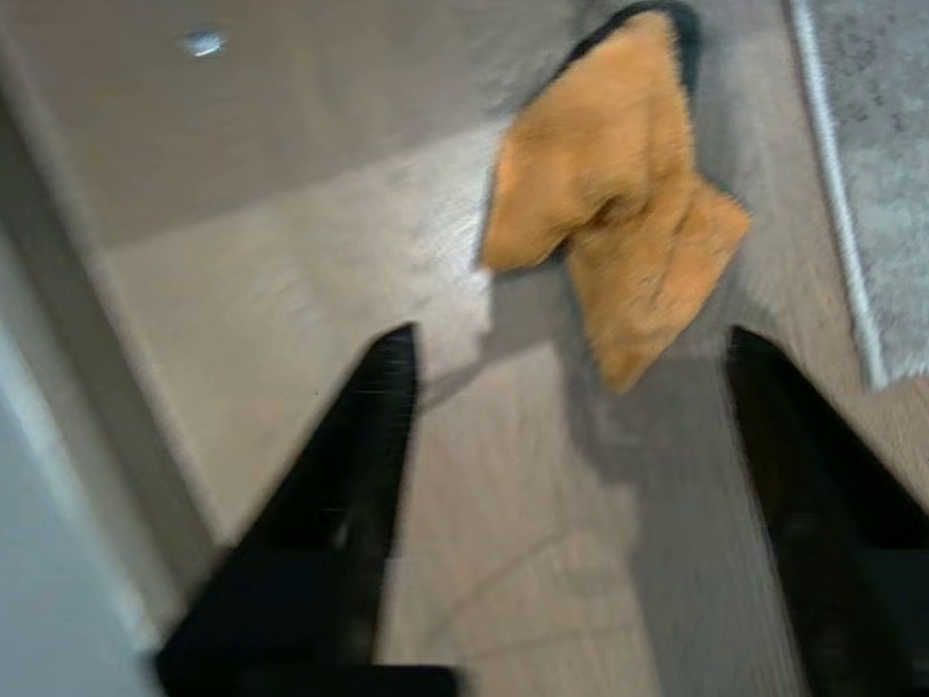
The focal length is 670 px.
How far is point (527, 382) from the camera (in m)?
0.382
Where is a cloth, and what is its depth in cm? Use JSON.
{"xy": [615, 207], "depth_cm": 31.0}
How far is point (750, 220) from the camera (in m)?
0.350
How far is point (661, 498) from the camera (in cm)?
39.8
